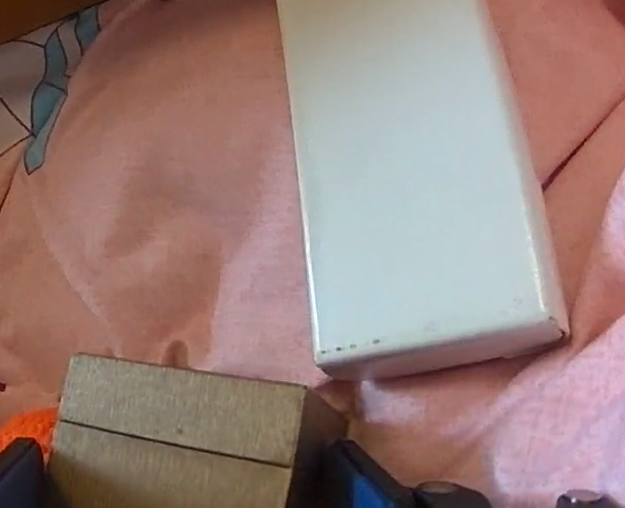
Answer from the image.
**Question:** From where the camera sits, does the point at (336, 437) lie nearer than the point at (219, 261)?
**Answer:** Yes.

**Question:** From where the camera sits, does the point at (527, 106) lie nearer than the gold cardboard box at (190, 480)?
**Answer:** No.

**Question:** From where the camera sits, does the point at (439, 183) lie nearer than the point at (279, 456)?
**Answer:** No.

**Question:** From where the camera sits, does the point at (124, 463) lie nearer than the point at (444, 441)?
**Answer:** Yes.

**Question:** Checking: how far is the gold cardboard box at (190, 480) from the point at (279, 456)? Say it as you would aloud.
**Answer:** Two centimetres.

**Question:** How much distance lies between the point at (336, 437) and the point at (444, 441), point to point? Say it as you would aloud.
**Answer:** Four centimetres.

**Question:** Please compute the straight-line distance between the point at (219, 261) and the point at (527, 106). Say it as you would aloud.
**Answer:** Ten centimetres.

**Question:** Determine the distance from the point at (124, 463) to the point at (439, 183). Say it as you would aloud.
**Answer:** Nine centimetres.

